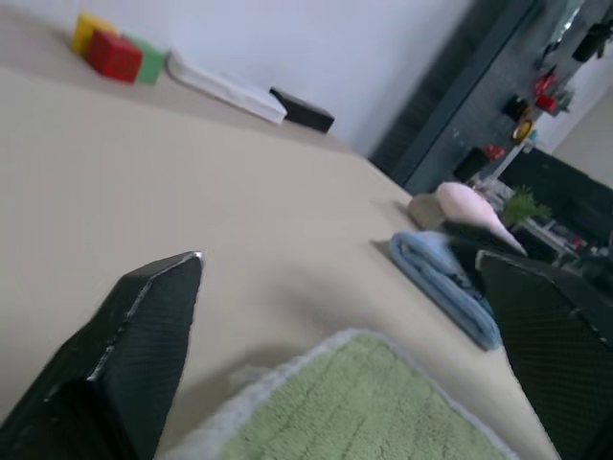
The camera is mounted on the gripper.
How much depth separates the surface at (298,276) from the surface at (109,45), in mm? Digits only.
118
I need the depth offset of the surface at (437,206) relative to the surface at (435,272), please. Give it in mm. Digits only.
214
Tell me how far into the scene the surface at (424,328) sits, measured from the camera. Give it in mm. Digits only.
335
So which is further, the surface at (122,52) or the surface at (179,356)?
surface at (122,52)
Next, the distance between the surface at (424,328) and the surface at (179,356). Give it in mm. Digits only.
289
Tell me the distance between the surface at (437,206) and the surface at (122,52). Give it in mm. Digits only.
495
